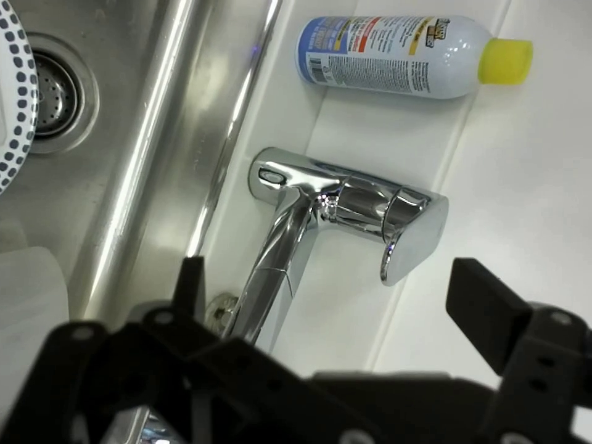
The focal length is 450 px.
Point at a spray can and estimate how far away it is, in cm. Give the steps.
Location: (398, 55)
Opposite edges: (296, 55), (531, 58)
Apparent span = √((531 − 296)² + (58 − 55)²) = 235 px
Real span ≈ 20.4 cm
Depth = focal length × real span ÷ apparent span = 450 × 20.4 ÷ 235 = 39.1 cm
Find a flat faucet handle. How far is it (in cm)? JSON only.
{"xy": [415, 241], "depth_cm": 32.7}
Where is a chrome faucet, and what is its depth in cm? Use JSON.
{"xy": [361, 201], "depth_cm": 38.3}
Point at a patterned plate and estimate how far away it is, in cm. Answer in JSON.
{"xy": [9, 155], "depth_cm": 42.0}
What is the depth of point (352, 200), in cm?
38.7
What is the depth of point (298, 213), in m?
0.388
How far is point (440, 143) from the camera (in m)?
0.419
